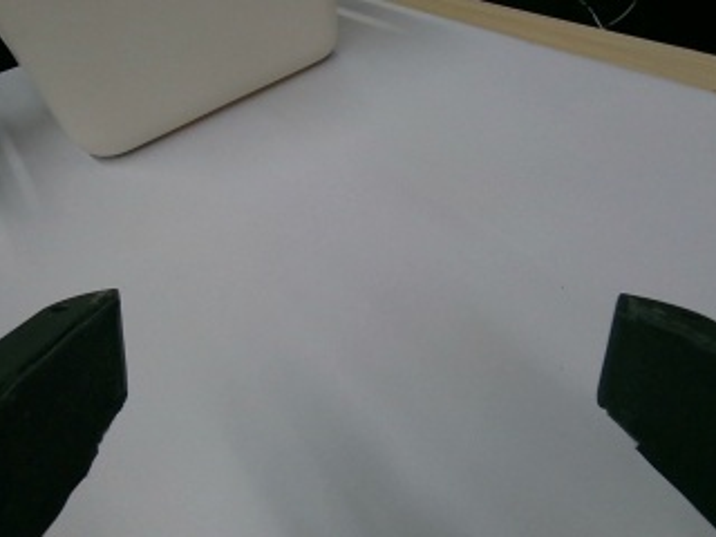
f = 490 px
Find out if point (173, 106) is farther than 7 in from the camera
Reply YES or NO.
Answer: YES.
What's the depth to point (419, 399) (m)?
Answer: Around 0.204 m.
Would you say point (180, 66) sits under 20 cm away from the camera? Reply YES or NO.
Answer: NO.
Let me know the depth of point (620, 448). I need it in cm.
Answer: Around 18.5 cm.
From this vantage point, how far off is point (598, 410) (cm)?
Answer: Around 19.5 cm.
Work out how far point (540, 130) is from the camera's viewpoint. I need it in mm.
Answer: Around 326 mm.
